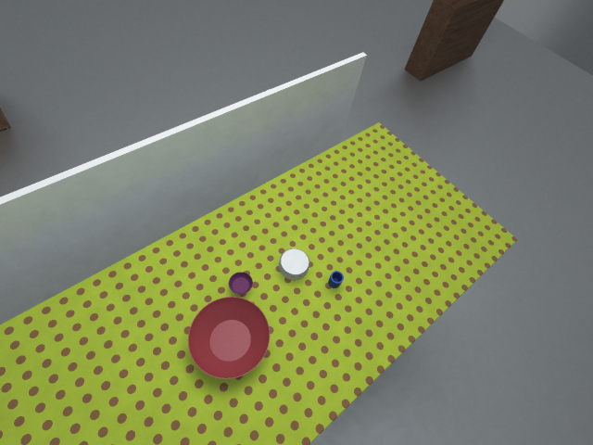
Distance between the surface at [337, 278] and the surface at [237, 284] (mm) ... 277 millimetres
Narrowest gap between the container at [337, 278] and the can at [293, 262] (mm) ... 62 millimetres
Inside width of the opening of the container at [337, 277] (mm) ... 29 millimetres
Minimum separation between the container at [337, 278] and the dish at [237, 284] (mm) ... 208 millimetres
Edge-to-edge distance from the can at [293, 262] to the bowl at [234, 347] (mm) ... 125 millimetres
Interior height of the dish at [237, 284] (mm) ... 15 millimetres
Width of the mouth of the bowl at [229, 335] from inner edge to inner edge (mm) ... 185 millimetres
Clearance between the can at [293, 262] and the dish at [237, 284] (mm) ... 81 millimetres
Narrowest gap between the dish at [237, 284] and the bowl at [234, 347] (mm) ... 37 millimetres
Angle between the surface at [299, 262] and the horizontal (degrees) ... 0°
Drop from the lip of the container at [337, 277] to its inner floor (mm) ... 38 millimetres
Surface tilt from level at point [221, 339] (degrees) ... 0°
